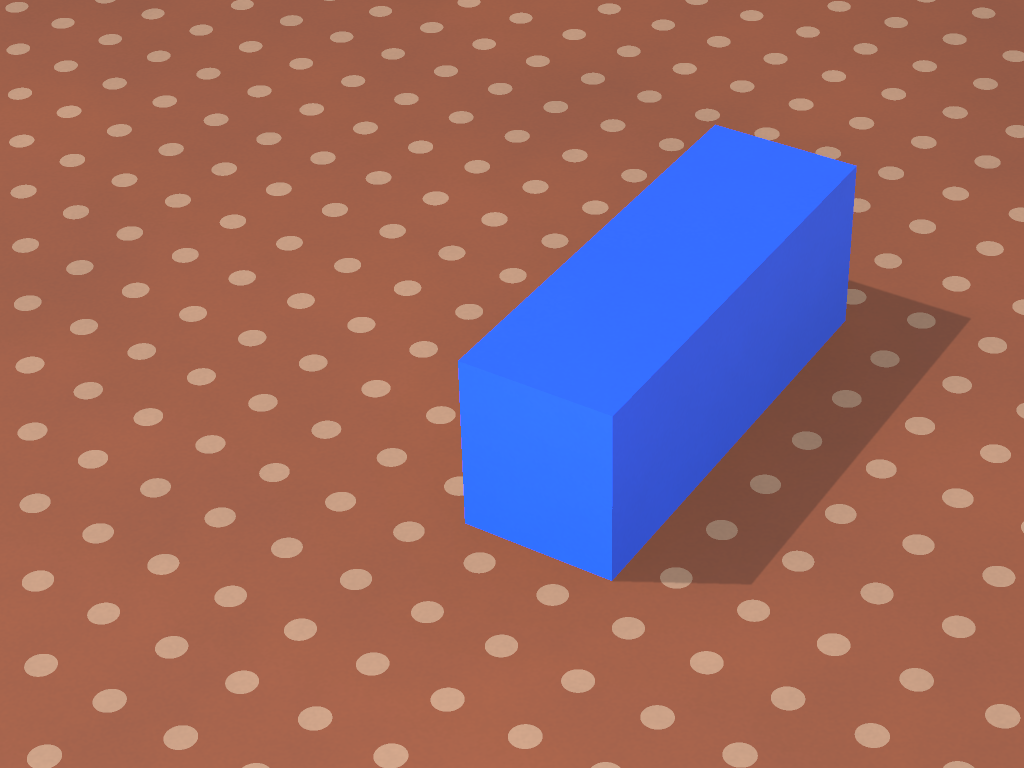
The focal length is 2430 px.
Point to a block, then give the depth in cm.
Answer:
[654, 349], 41.4 cm

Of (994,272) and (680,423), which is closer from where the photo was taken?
(680,423)

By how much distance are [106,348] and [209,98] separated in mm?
99

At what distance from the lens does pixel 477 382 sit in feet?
1.356

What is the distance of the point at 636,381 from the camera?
407 millimetres

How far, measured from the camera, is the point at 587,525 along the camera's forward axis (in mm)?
417

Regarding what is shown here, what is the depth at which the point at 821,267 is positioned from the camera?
0.462 metres

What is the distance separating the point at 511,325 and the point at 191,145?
147 millimetres

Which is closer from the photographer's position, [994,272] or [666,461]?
[666,461]

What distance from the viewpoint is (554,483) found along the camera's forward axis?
416mm

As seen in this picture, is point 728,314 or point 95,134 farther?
point 95,134

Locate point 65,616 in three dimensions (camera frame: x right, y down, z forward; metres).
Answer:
(-0.077, 0.040, 0.417)

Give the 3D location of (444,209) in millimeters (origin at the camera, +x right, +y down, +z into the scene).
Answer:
(-14, -37, 519)

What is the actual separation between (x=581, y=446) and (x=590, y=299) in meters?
0.032

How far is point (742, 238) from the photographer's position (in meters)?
0.442

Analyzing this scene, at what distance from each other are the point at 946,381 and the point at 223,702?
0.156 meters

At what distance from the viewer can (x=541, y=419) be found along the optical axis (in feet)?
1.343

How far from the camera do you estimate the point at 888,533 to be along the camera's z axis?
43.0 centimetres
